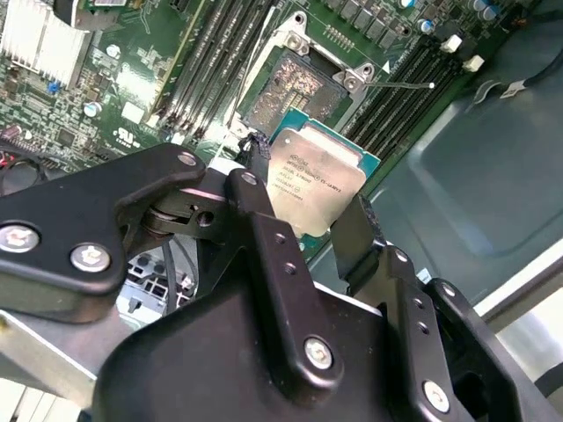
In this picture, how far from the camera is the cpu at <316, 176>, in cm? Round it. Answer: Roughly 15 centimetres.
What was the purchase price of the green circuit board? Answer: The price of the circuit board cannot be determined from the photo.
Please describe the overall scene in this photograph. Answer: A black mechanical gripper fills the lower part of the view and holds a processor with a metal lid near a green circuit board. The board carries an open processor socket with a raised metal lever, rows of dark memory slots and a light-coloured heat sink. A smooth grey surface is visible on the right.
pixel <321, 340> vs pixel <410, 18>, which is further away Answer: I'd go with pixel <410, 18>.
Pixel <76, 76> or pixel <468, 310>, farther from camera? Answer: Pixel <76, 76> is further.
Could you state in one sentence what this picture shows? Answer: The picture shows a black gripper holding a computer processor close to an open socket on a green motherboard.
